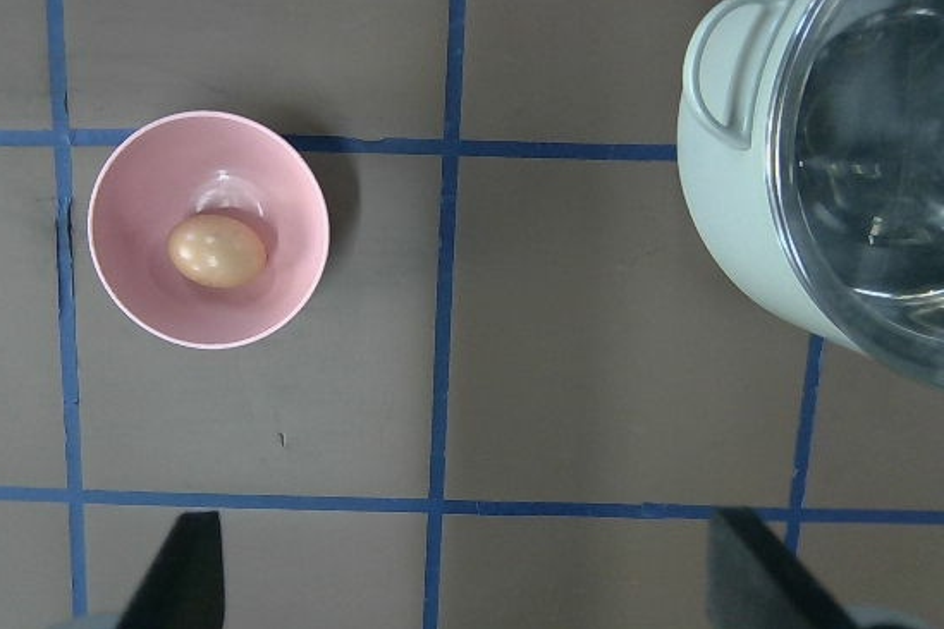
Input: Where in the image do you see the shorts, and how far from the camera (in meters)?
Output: I can't see the shorts here.
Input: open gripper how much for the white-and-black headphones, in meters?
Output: No white-and-black headphones in view, so I can't say.
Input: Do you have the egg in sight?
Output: Yes
